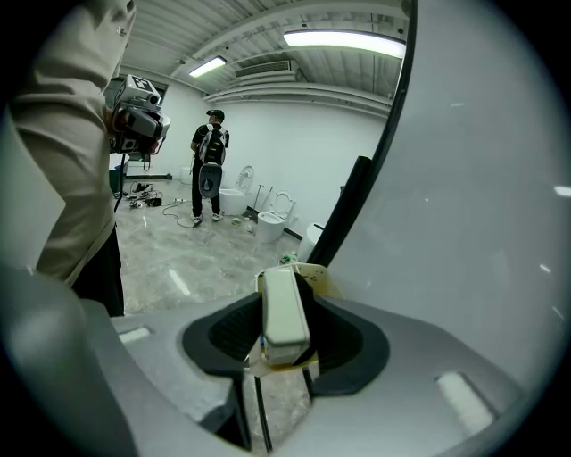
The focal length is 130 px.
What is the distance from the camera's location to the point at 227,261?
4.747 feet

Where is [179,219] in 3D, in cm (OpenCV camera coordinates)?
(-165.2, -12.4, 175.5)

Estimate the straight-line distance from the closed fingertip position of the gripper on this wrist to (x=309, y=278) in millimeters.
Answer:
100

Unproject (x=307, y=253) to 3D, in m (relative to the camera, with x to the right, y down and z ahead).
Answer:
(0.282, 0.354, 1.799)

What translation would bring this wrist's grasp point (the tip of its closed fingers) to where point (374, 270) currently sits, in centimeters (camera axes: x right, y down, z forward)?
(9.2, -1.0, 0.8)

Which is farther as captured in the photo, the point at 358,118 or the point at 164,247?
the point at 358,118

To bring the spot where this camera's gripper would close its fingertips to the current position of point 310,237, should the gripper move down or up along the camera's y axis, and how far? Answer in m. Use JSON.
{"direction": "down", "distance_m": 0.088}

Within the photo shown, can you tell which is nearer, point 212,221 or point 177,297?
point 177,297

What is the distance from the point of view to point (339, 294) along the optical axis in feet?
0.487

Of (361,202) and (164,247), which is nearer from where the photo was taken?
(361,202)

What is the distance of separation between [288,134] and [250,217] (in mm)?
1806

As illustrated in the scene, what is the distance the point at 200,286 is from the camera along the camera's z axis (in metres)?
1.028

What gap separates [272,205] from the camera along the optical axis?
7.213 feet

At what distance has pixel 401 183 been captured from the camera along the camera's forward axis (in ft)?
0.341

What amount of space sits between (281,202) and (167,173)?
361.6cm

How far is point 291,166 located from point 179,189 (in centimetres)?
271.7

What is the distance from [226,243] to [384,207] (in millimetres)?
1869

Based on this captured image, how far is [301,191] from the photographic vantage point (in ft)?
7.827

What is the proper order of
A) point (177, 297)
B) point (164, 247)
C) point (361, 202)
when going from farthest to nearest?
point (164, 247) → point (177, 297) → point (361, 202)

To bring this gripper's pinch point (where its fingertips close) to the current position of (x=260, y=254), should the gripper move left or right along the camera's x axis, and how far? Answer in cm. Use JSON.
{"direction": "left", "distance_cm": 34.3}

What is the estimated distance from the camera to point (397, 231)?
0.101 meters

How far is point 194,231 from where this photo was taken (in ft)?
5.476

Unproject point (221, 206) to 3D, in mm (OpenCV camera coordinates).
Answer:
(-1205, -381, 2334)

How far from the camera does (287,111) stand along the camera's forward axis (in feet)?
7.007

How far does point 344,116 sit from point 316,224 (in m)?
1.889

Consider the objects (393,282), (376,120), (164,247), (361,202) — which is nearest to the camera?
(393,282)

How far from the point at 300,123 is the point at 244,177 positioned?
146.7cm
